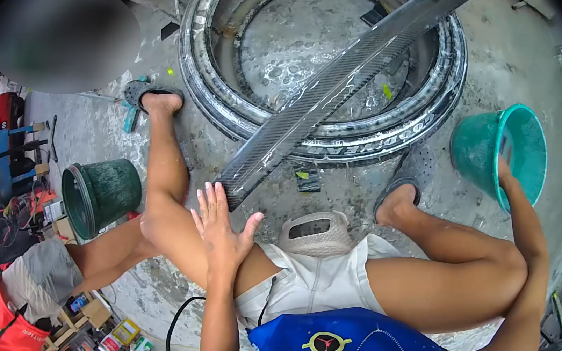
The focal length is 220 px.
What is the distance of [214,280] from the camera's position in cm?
34.4

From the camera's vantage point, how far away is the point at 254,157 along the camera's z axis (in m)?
0.392

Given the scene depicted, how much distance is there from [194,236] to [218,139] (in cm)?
36.7

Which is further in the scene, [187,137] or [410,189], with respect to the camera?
[187,137]

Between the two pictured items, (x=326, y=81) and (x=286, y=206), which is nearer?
(x=326, y=81)

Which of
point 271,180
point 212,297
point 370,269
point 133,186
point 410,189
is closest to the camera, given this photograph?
point 212,297

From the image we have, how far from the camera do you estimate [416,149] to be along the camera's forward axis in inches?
19.95

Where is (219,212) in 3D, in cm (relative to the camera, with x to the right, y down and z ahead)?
(-11.4, 6.7, 38.5)

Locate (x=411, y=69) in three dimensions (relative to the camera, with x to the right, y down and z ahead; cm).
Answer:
(36.9, -31.7, 47.8)

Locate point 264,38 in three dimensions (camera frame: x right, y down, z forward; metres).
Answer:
(-0.052, -0.438, 0.583)

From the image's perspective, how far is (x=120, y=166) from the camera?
72.0 cm

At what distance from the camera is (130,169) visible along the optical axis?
768 mm

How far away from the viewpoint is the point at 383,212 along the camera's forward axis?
21.24 inches

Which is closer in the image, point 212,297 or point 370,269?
point 212,297

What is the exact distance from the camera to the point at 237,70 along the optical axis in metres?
0.590

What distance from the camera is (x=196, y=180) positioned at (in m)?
0.728

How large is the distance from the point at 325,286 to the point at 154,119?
0.646 meters

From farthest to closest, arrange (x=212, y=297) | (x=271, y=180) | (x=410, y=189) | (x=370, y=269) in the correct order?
(x=271, y=180) > (x=410, y=189) > (x=370, y=269) > (x=212, y=297)

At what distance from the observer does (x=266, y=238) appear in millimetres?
709

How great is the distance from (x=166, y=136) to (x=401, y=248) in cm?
81.2

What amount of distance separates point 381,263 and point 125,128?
1.009 metres

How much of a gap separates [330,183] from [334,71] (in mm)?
369

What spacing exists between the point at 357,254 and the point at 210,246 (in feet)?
0.926
